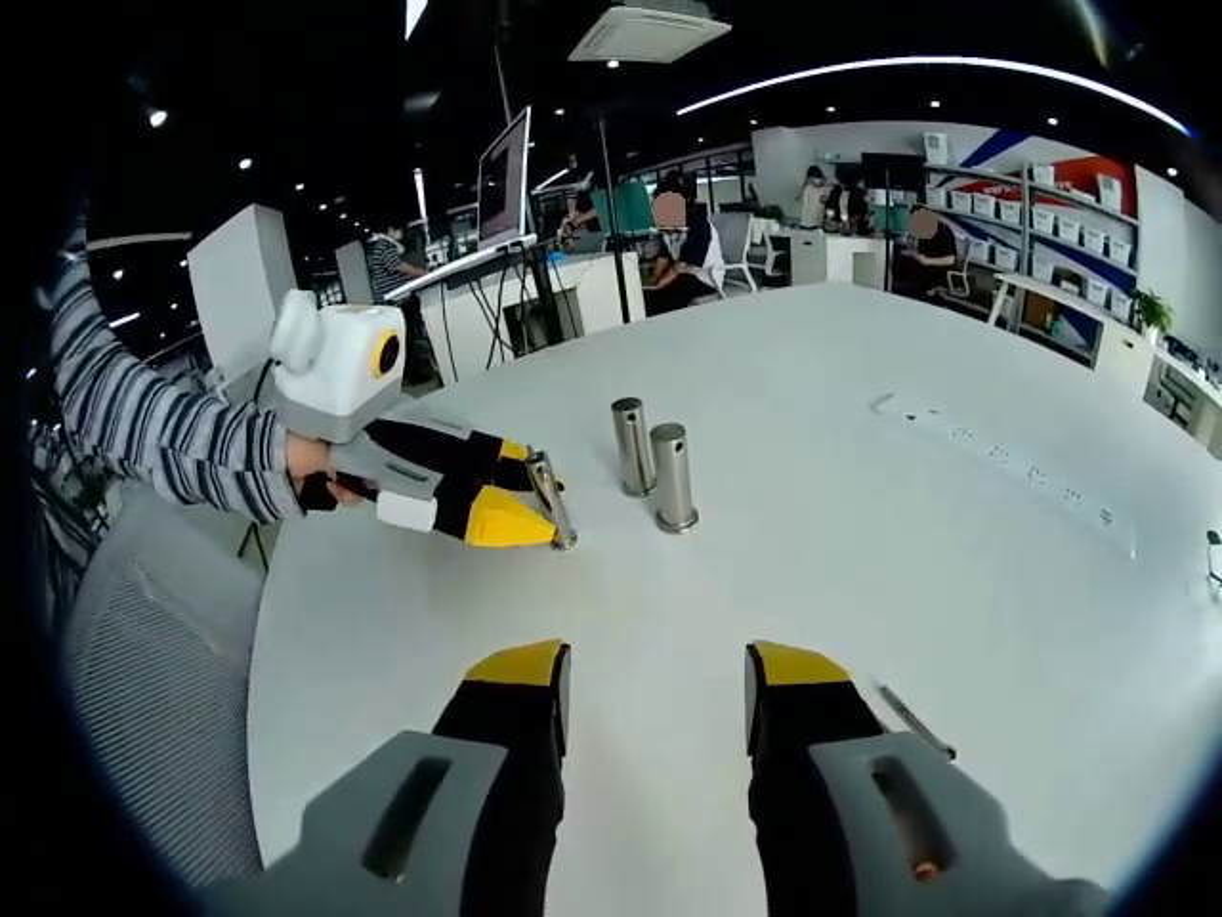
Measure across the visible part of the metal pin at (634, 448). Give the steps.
Actual span ≈ 6.7 cm
Edge pixels: (627, 397), (641, 496)
Apparent span = sqrt((641 - 627)^2 + (496 - 397)^2) = 100 px
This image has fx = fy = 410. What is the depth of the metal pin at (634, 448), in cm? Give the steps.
Depth = focal length * actual span / apparent span = 410 * 6.7 / 100 = 27.5 cm
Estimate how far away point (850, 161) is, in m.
3.295
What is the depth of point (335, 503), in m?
0.210
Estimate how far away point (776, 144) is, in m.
3.842
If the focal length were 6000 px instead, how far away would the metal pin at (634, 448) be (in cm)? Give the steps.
Depth = focal length * actual span / apparent span = 6000 * 6.7 / 100 = 402.0 cm
